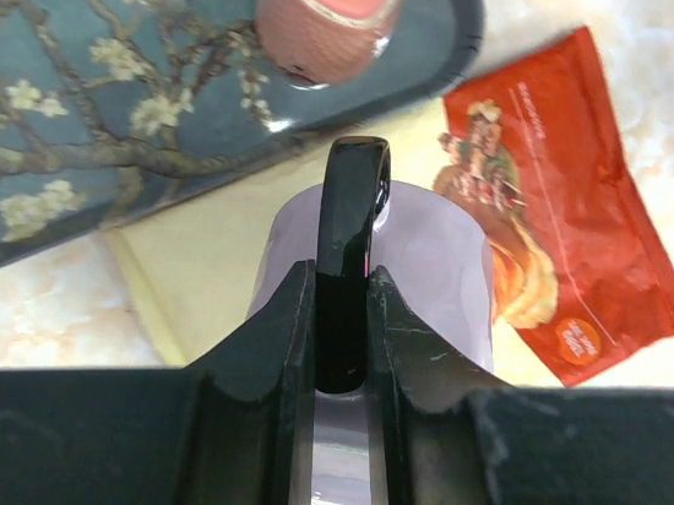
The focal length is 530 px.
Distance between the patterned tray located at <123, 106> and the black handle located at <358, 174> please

196 millimetres

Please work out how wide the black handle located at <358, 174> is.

13 millimetres

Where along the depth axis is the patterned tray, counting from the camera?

277 millimetres

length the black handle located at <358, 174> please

60 millimetres

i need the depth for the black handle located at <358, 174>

127 millimetres

